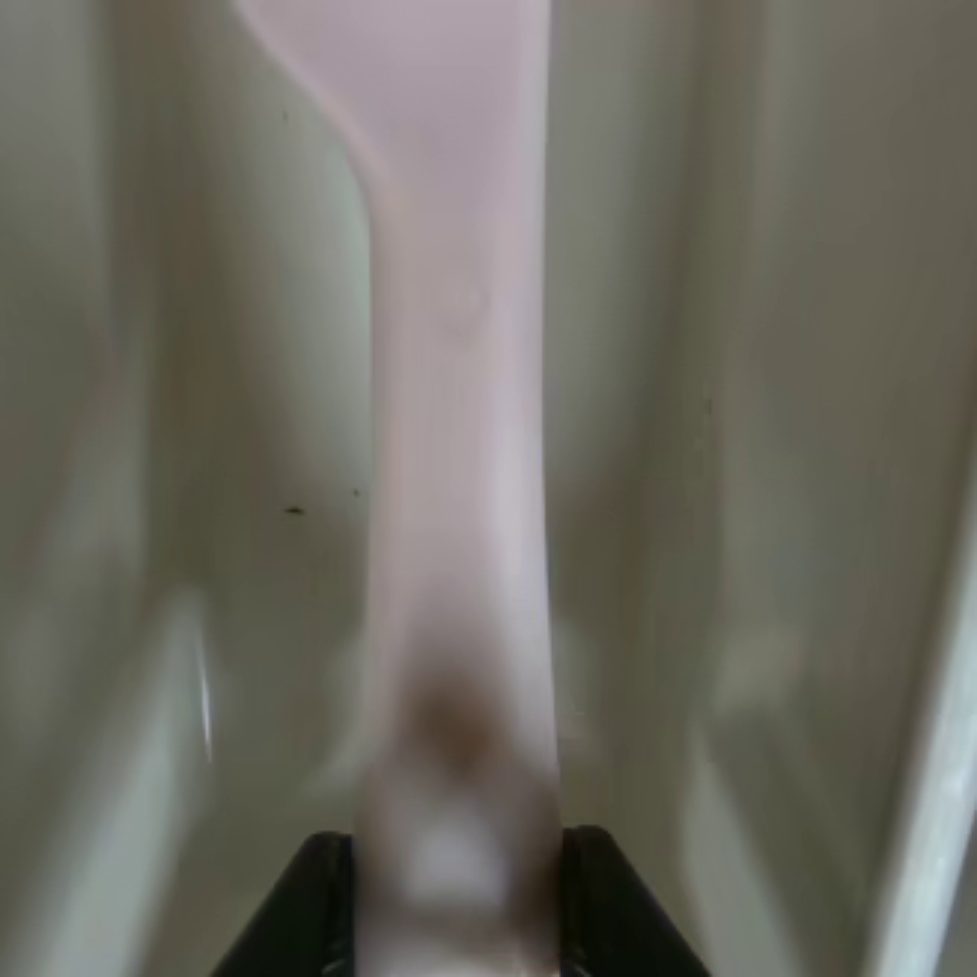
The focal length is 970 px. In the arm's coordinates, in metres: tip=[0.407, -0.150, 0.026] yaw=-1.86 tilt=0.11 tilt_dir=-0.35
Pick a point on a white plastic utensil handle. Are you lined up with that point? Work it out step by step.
White plastic utensil handle: pixel (469, 451)
Spot straight below the gripper: (459, 880)
Offset right in the picture ≈ 0.001 m
Offset up in the picture ≈ 0.043 m
Picture right, in the arm's axes = (cos(yaw), sin(yaw)) = (cos(-1.86), sin(-1.86)) = (-0.285, -0.958)
Picture up, in the arm's axes = (-sin(yaw), cos(yaw)) = (0.958, -0.285)
Move = offset right × picture right + offset up × picture up = 0.001 × (-0.285, -0.958) + 0.043 × (0.958, -0.285) = (0.041, -0.013) m
New position = tip + move = (0.407, -0.150) + (0.041, -0.013) = (0.448, -0.163) m
Length of the move = √(0.041² + (-0.013)²) = 0.043 m
Lined up (within 0.02 m)? 0.043 ≥ 0.02, so no
